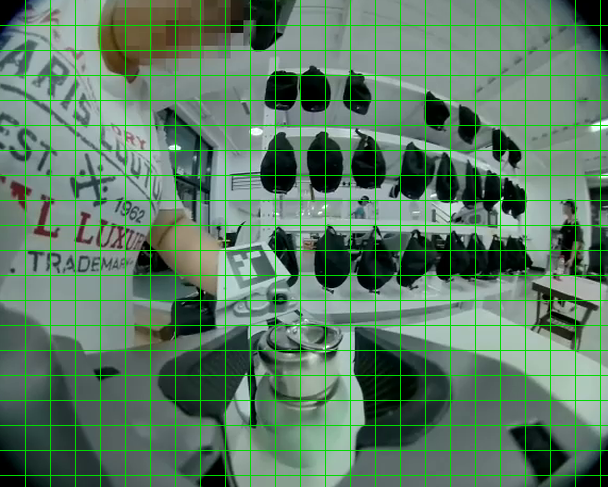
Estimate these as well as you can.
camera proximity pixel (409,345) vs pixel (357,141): pixel (409,345)
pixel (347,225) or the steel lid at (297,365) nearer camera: the steel lid at (297,365)
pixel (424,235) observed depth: 66.7 cm
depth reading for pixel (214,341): 7.5 cm
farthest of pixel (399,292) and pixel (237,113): pixel (237,113)
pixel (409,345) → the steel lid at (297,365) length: 6.1 cm
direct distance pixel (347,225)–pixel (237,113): 543.4 cm
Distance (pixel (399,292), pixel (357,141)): 78.4 cm
